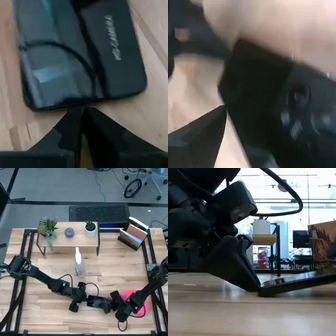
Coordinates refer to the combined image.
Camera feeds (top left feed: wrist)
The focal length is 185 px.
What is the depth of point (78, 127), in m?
0.077
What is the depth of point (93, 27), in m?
0.124
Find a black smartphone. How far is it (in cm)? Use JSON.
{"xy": [75, 41], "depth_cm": 12.0}
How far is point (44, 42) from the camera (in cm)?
12.0
